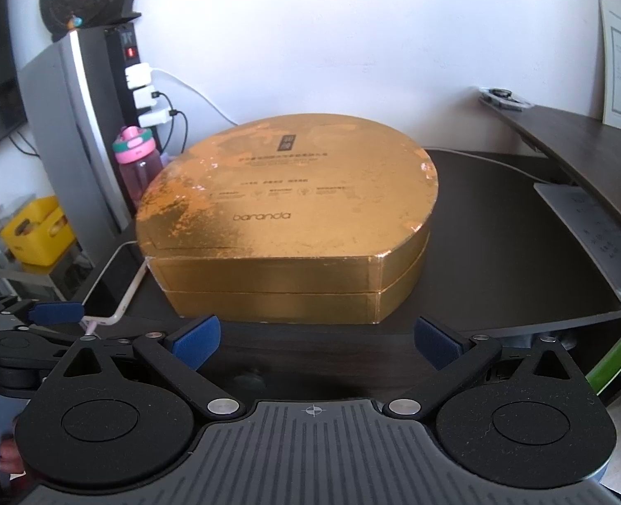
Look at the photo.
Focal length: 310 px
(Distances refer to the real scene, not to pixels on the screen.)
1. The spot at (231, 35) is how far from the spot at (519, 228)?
Approx. 636 millimetres
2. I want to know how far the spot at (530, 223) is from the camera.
Approx. 378 millimetres
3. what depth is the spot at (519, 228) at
Approx. 374 millimetres
